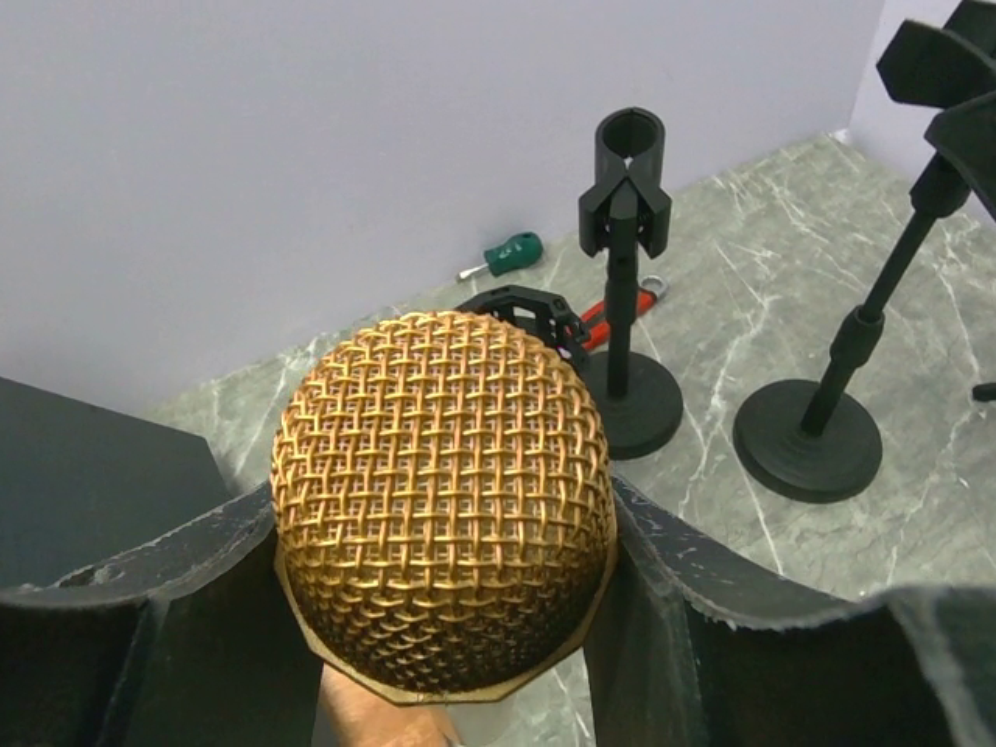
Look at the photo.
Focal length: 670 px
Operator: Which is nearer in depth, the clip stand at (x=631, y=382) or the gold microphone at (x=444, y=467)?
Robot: the gold microphone
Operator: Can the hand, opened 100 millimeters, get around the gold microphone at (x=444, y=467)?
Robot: yes
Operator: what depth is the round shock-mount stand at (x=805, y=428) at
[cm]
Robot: 51.9 centimeters
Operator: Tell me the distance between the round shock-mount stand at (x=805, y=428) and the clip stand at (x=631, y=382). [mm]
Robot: 141 millimeters
